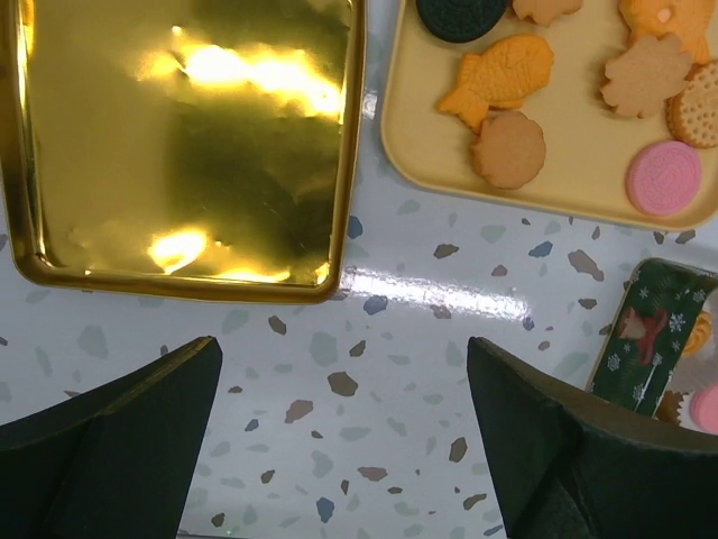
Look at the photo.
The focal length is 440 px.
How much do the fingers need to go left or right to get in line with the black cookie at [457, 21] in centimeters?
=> right by 5.5
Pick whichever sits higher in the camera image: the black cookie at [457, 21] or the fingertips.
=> the black cookie at [457, 21]
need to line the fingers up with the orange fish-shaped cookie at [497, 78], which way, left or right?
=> right
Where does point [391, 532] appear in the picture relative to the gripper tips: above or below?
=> below
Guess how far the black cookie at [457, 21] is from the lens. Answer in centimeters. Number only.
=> 21.6
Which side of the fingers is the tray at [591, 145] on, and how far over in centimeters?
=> right by 14.2
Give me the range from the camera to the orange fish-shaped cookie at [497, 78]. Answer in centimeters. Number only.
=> 22.6
